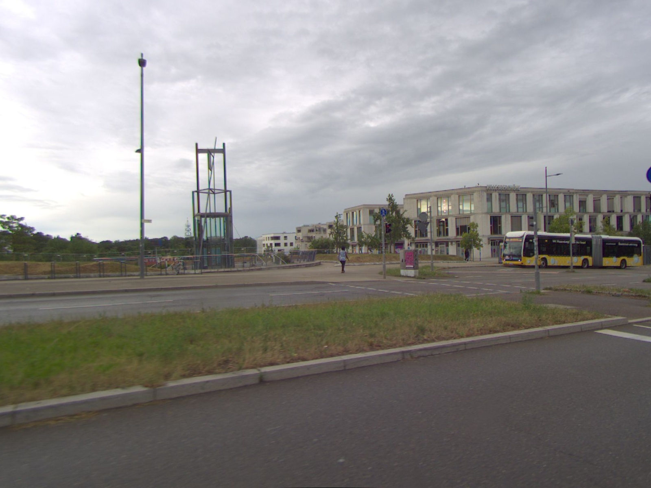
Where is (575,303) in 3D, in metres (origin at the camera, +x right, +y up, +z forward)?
(6.83, -1.55, 10.80)

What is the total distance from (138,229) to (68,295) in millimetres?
7710

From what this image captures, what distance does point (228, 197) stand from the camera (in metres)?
39.6

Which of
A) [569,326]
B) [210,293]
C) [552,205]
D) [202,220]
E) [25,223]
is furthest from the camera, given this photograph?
[552,205]

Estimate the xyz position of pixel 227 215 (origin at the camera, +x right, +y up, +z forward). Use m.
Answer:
(-9.48, 2.63, 38.79)

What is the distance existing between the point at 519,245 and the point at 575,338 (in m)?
33.2

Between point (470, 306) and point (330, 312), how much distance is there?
10.6 feet

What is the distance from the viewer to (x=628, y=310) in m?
9.59

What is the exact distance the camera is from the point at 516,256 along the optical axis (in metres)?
37.1

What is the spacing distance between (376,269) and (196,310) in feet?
61.2

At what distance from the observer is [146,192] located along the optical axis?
18889 mm

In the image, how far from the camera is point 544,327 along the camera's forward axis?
710cm

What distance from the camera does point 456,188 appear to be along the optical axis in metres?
74.1

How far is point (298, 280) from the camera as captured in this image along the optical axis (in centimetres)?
1724

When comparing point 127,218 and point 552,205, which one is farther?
point 552,205

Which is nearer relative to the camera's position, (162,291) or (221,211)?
(162,291)

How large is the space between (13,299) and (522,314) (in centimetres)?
1237

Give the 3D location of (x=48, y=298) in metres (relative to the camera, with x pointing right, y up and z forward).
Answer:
(-7.52, -1.42, 10.99)

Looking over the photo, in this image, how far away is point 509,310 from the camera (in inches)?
334

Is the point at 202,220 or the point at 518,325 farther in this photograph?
the point at 202,220

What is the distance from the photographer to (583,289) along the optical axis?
1476cm

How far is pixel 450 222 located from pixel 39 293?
7081 cm

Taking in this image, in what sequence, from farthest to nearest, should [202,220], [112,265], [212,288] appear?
1. [202,220]
2. [112,265]
3. [212,288]
